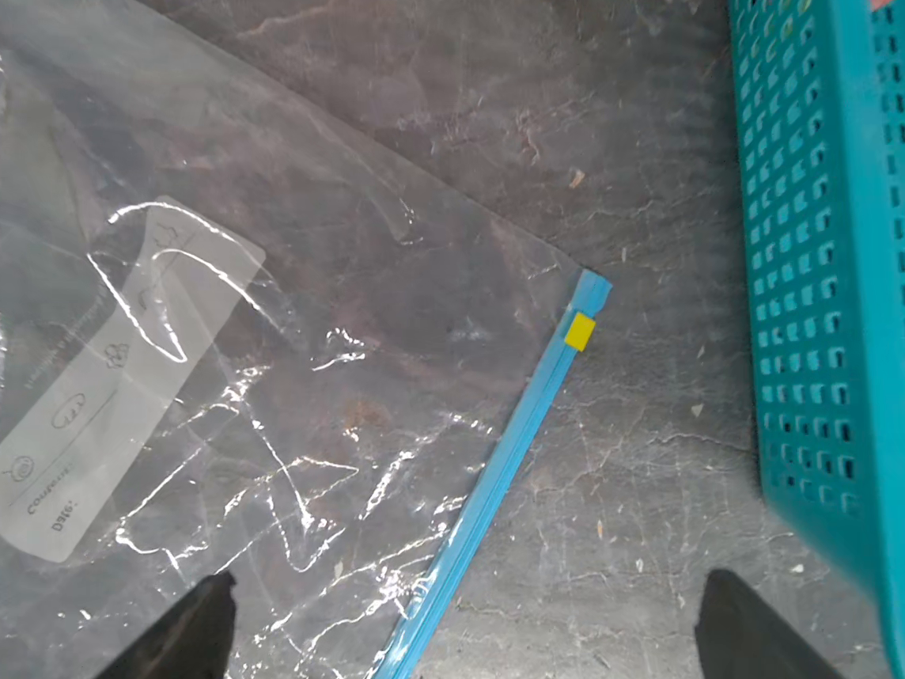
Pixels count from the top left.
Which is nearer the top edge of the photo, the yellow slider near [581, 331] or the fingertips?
the yellow slider near [581, 331]
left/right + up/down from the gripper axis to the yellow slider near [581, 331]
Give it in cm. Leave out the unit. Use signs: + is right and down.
[5.1, 2.6]
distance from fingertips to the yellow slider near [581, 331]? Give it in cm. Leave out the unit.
15.2
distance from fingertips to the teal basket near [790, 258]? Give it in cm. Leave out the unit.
16.8
